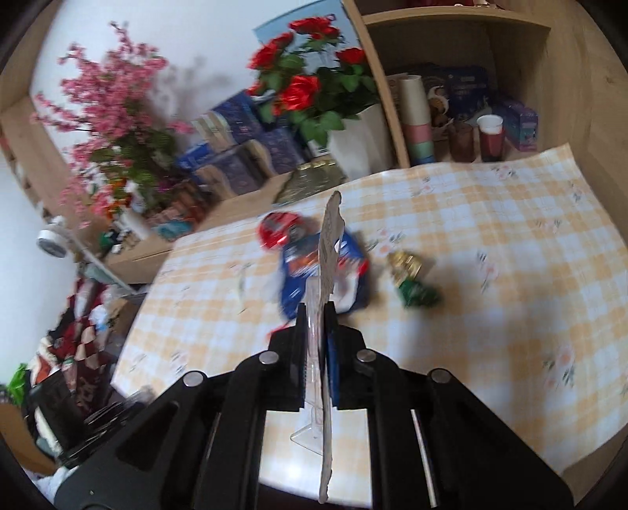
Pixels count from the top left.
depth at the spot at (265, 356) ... 0.077 m
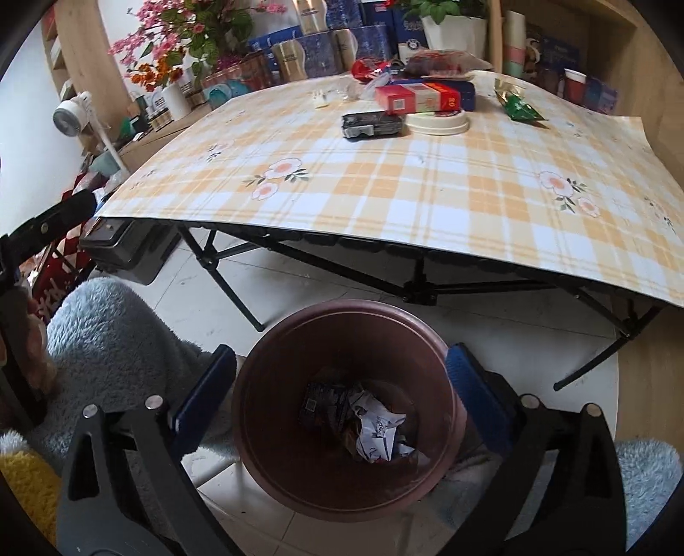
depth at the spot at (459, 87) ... 0.255 m
